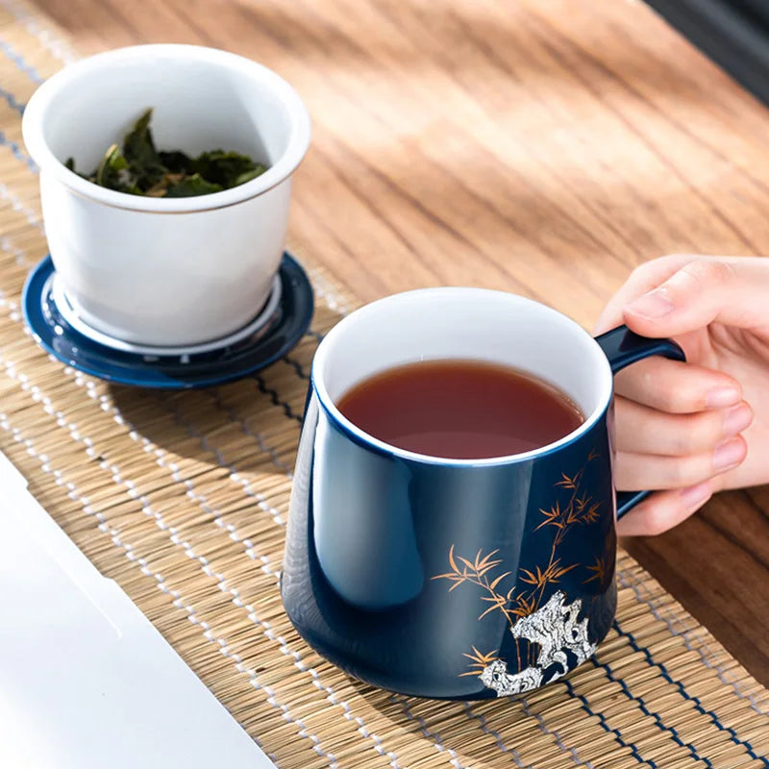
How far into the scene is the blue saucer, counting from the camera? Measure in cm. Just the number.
63.2
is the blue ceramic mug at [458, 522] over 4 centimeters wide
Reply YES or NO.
YES
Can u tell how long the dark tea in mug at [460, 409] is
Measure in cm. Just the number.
7.1
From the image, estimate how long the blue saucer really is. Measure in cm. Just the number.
8.9
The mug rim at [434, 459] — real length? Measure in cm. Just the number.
8.1
